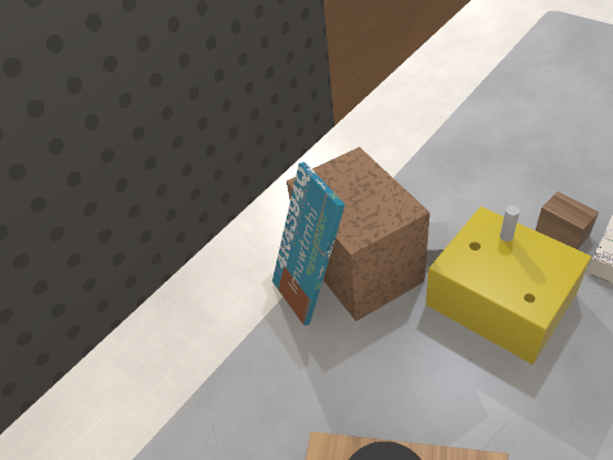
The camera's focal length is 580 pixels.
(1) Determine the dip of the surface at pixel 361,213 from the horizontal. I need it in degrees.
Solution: 0
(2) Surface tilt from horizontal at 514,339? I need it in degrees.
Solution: 90
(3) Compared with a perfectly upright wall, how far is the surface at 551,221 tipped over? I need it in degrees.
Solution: 1
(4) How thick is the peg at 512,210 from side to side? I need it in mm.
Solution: 8
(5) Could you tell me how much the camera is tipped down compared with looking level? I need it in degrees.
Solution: 47
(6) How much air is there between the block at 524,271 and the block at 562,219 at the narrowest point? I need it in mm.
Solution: 30
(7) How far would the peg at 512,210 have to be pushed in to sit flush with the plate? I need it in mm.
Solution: 22
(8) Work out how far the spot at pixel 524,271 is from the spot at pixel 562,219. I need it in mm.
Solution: 65
